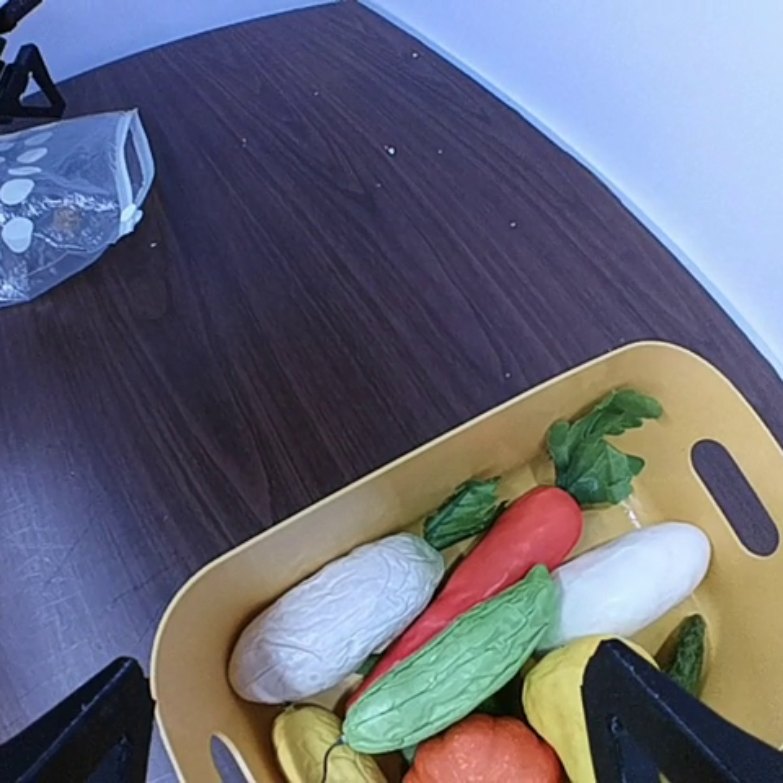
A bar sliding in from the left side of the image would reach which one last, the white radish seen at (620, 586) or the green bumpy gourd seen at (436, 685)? The white radish
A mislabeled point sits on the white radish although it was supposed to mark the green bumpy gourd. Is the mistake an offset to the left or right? Right
